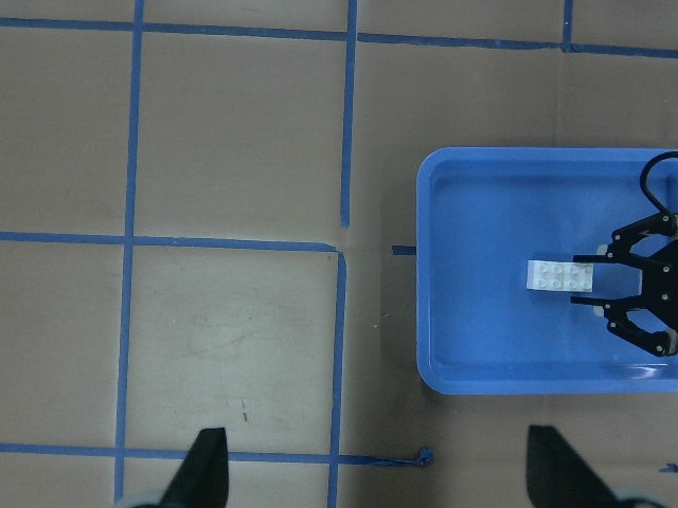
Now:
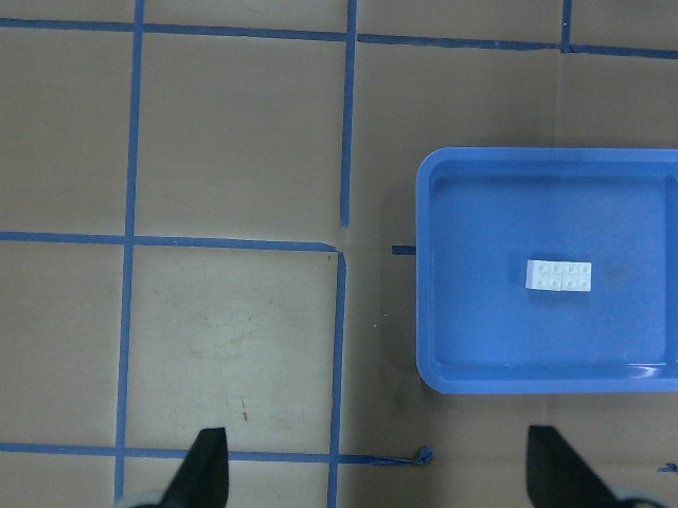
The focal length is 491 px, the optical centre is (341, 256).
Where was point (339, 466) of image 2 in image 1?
[339, 466]
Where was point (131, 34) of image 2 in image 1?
[131, 33]
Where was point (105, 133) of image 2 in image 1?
[104, 133]
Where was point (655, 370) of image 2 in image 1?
[655, 371]
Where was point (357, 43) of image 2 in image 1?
[357, 43]
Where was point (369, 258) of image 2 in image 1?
[369, 259]
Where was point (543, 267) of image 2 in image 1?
[544, 267]
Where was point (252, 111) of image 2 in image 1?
[252, 111]
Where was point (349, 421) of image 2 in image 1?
[349, 422]
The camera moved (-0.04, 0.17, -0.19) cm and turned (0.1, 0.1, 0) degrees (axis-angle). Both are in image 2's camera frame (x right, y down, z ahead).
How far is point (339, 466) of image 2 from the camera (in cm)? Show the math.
In image 1: (339, 466)
Lens distortion: small
Without the rotation = (339, 466) rotated by (-0.1, -0.1, 0) degrees = (338, 467)
Parallax in x = 338 - 339 = -1 px, too small to triangulate
Depth ≈ 55.8 cm
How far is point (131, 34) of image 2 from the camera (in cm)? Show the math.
In image 1: (131, 33)
Lens distortion: small
Without the rotation = (131, 33) rotated by (-0.1, -0.1, 0) degrees = (130, 34)
Parallax in x = 130 - 131 = -1 px, too small to triangulate
Depth ≈ 55.7 cm
